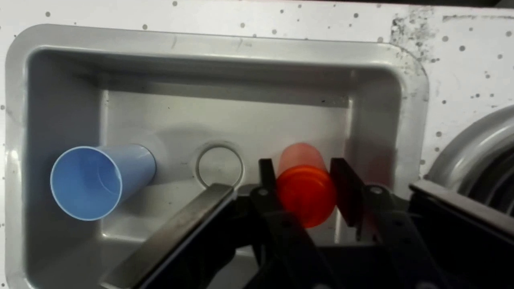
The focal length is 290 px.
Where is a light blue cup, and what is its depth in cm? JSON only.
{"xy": [98, 174], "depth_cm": 21.6}
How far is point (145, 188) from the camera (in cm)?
25.3
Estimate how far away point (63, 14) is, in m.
0.182
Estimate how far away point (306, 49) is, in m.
0.169
